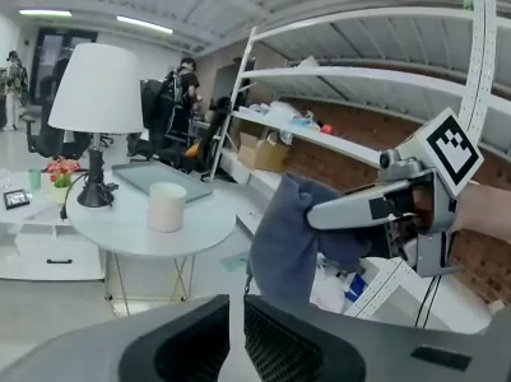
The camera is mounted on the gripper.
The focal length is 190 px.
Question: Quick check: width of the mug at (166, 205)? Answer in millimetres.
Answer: 81 millimetres

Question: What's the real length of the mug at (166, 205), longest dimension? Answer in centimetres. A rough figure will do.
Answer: 11 centimetres

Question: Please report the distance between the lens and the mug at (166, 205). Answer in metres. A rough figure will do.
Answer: 0.40 metres

